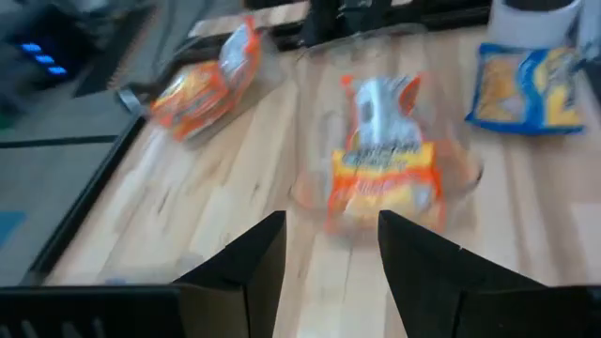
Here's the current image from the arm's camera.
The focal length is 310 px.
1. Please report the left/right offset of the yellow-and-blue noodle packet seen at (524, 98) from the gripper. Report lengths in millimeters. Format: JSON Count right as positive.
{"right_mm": 256}
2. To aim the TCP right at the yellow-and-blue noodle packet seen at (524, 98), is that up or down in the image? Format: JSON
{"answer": "up"}
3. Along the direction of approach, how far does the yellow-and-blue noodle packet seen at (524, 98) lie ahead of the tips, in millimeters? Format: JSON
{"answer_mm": 277}
